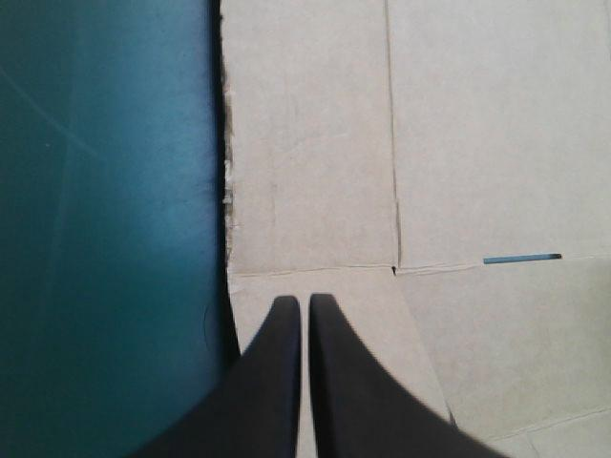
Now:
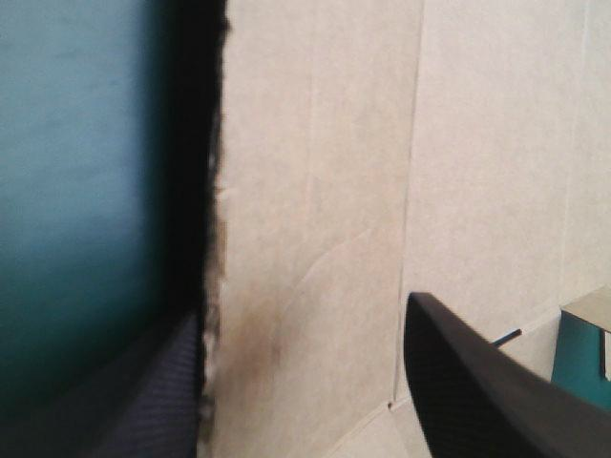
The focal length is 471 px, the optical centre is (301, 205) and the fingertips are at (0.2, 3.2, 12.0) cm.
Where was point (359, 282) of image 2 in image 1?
[342, 166]
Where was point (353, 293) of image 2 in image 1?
[337, 170]
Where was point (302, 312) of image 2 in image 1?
[292, 170]
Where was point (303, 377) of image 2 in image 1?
[298, 209]
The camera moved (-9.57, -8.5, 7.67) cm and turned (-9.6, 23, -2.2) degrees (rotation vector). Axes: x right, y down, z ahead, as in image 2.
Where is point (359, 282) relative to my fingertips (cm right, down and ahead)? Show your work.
In image 1: (342, 166)
Lens distortion: small
Corrected for the turn = (342, 166) rotated by (9.6, -23, 2.2) degrees = (149, 78)
Shift in x = 149 − 359 = -210 px
Pixels from centre = 149 − 301 = -152 px
Depth = (focal length × move right − pixels from centre × move ahead) ÷ shift = (471 × (-9.57) − (-152) × 7.67) ÷ (-210) = (-4507.47 − (-1165.84)) ÷ (-210) = -3341.63 ÷ (-210) = 15.9 cm
Right of the camera = (x − centre x) × depth ÷ focal length = (359 − 301) × 15.9 ÷ 471 = 2.0 cm
Down from the camera = (y − centre y) × depth ÷ focal length = (282 − 205) × 15.9 ÷ 471 = 2.6 cm
From the fingertips = (right, down, depth) − fingertips = (2.0, 2.6, 15.9) − (0.2, 3.2, 12.0) = (1.8, -0.6, 3.9) cm
Would the fingertips close on that exact spot? no
